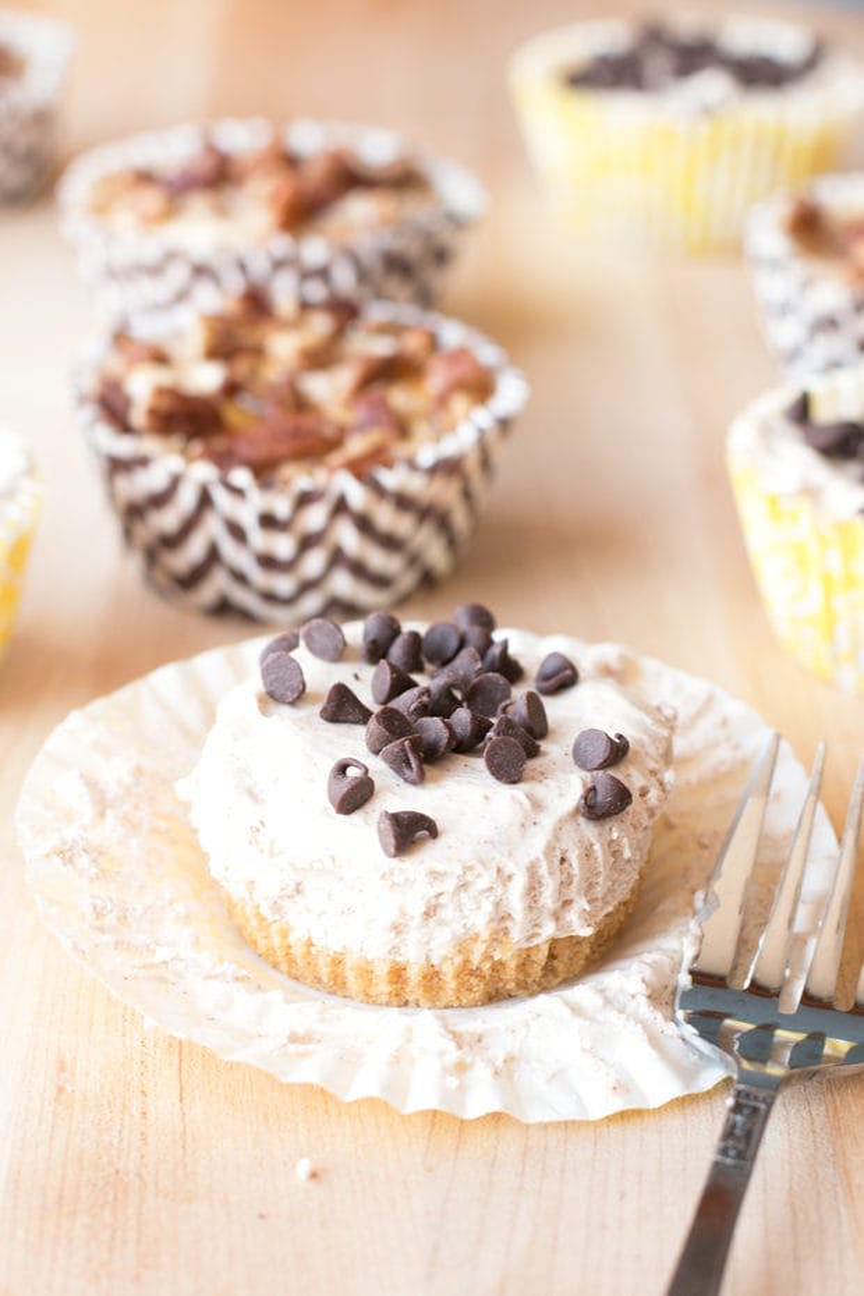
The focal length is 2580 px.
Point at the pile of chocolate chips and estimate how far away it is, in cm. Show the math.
Pixel: (439, 710)
Opposite edges: (261, 668), (626, 754)
Apparent size = √((626 - 261)² + (754 - 668)²) = 375 px
Physical size ≈ 5.3 cm
Depth = focal length × physical size / apparent size = 2580 × 5.3 / 375 = 36.5 cm
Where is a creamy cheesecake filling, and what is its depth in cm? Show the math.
Pixel: (468, 807)
Opposite edges: (193, 820), (661, 807)
Apparent size = √((661 - 193)² + (820 - 807)²) = 468 px
Physical size ≈ 6.4 cm
Depth = focal length × physical size / apparent size = 2580 × 6.4 / 468 = 35.3 cm
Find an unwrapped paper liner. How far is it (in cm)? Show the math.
Pixel: (330, 1038)
Opposite edges: (29, 866), (821, 882)
Apparent size = √((821 - 29)² + (882 - 866)²) = 792 px
Physical size ≈ 11.0 cm
Depth = focal length × physical size / apparent size = 2580 × 11.0 / 792 = 35.8 cm
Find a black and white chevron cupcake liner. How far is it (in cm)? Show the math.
Pixel: (305, 512)
Opposite edges: (126, 537), (489, 478)
Apparent size = √((489 - 126)² + (537 - 478)²) = 368 px
Physical size ≈ 6.3 cm
Depth = focal length × physical size / apparent size = 2580 × 6.3 / 368 = 44.2 cm
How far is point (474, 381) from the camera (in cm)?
47.0
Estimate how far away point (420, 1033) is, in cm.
34.5
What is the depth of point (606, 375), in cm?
56.2
